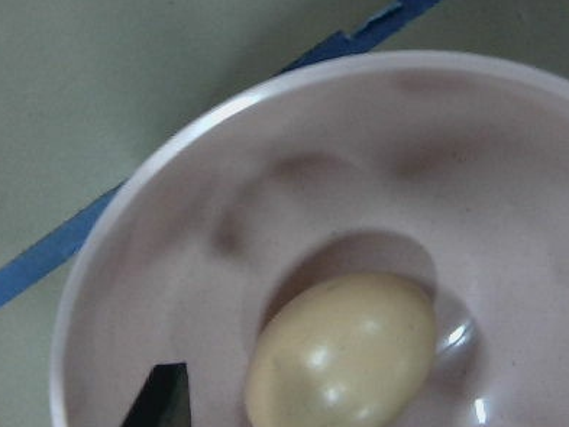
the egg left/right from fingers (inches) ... left: 0.4
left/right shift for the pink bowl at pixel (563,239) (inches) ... right: 2.0
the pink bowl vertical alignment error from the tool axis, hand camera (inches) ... up: 1.1
